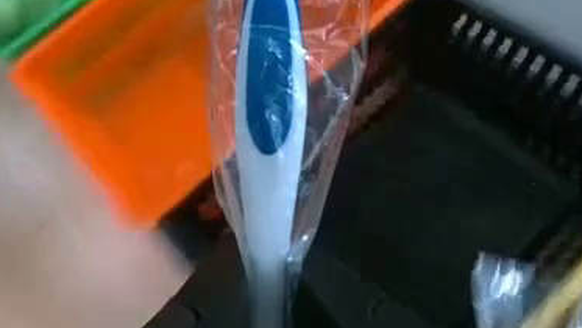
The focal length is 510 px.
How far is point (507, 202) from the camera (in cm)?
21.1
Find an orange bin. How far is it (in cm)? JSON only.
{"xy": [111, 75], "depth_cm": 27.3}
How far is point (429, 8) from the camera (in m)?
0.210
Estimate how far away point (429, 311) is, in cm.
20.0
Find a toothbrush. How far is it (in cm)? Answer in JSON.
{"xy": [270, 77], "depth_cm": 8.2}
